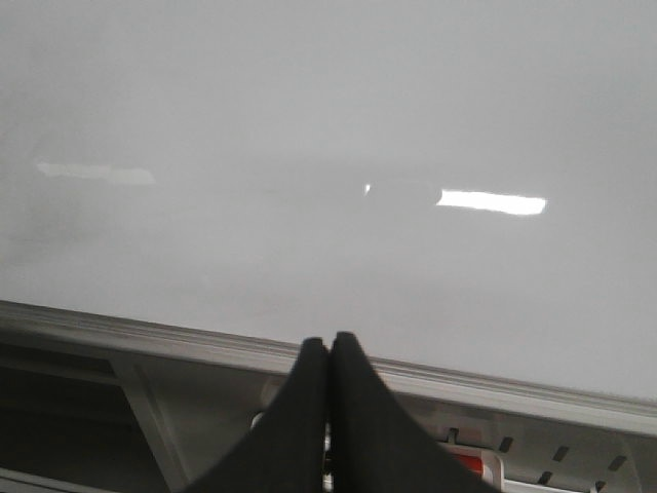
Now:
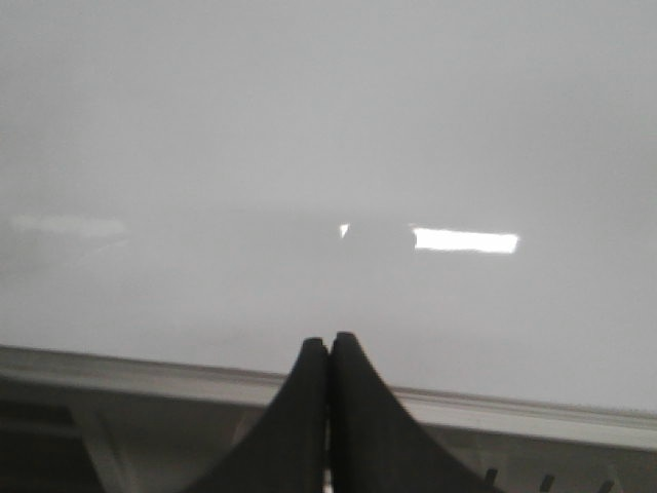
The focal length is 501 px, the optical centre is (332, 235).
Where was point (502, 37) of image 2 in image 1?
[549, 16]
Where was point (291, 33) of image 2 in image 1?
[327, 7]
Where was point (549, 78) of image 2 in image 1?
[596, 62]
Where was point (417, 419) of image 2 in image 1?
[438, 396]
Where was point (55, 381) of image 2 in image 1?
[99, 342]
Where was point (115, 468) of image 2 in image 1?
[152, 415]
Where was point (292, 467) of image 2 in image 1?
on the gripper
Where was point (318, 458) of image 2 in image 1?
on the gripper
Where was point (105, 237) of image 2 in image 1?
[142, 209]
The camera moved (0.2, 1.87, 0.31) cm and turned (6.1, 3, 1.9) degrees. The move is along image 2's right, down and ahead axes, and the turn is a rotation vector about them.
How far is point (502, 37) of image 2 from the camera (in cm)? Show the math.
Same point in image 1: (549, 16)
Lens distortion: small
Corrected for the turn = (549, 16) rotated by (-6.1, -3, -1.9) degrees = (505, 74)
Shift in y = 74 - 37 = 37 px
Pixels from centre = 74 - 235 = -161 px
Depth = (focal length * move down - pixels from centre * move ahead) / shift = (501 * 1.87 - (-161) * 0.31) / 37 = (936.87 - (-49.91)) / 37 = 986.78 / 37 = 26.7 cm
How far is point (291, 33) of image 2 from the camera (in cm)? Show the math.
Same point in image 1: (327, 7)
Lens distortion: small
Corrected for the turn = (327, 7) rotated by (-6.1, -3, -1.9) degrees = (295, 69)
Shift in y = 69 - 33 = 36 px
Pixels from centre = 69 - 235 = -166 px
Depth = (focal length * move down - pixels from centre * move ahead) / shift = (501 * 1.87 - (-166) * 0.31) / 36 = (936.87 - (-51.46)) / 36 = 988.33 / 36 = 27.5 cm
